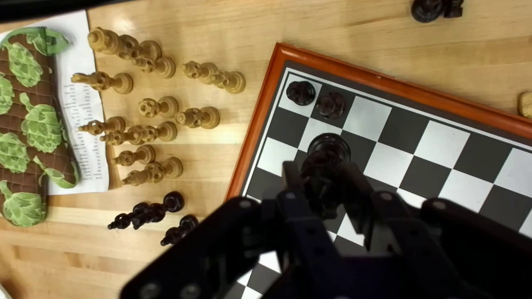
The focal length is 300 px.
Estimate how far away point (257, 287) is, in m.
0.400
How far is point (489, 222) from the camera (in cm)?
11.0
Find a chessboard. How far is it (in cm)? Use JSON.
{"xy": [440, 146], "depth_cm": 32.1}
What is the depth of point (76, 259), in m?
0.514
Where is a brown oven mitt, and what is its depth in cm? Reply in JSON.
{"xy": [38, 159], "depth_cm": 47.1}
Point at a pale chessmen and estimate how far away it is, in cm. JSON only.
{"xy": [196, 117], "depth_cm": 35.7}
